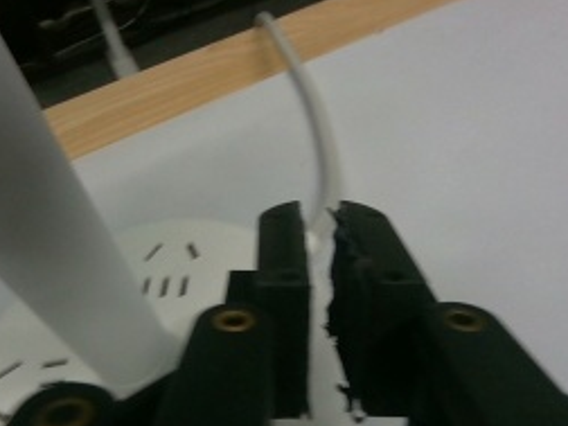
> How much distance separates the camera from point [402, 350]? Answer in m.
0.078 metres.
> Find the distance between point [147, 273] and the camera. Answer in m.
0.158 metres.
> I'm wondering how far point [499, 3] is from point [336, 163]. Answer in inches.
6.9 inches.
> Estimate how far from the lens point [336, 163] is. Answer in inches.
8.8 inches.
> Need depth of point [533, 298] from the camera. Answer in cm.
16.8 centimetres.
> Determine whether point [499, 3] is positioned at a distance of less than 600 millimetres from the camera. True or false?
True.
